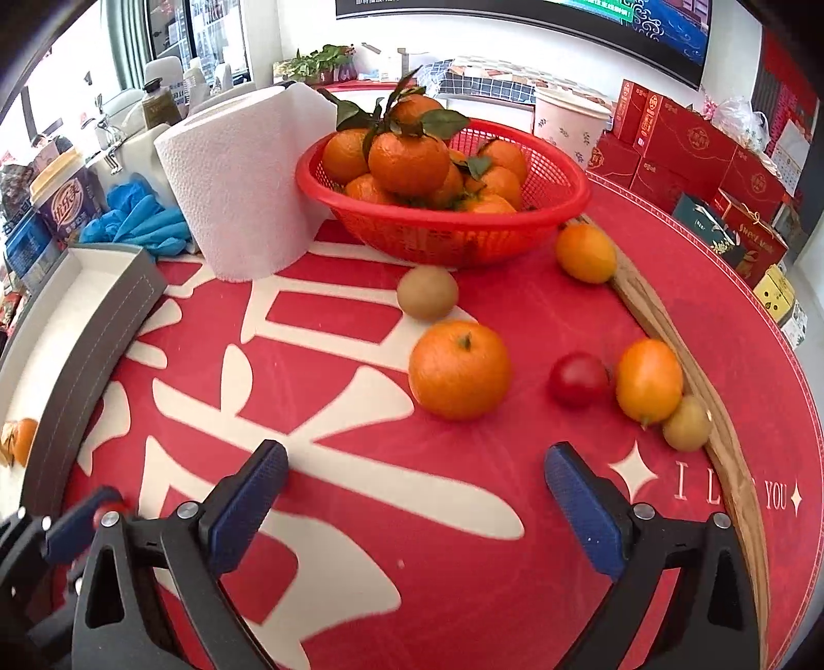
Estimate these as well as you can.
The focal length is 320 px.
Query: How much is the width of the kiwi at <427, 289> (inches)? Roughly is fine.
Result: 1 in
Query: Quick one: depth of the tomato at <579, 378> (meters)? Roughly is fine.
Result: 0.11 m
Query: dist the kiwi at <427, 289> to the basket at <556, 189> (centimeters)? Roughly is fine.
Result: 12 cm
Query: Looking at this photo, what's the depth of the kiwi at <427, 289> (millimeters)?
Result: 131 mm
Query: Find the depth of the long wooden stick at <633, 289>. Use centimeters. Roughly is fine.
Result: 15 cm
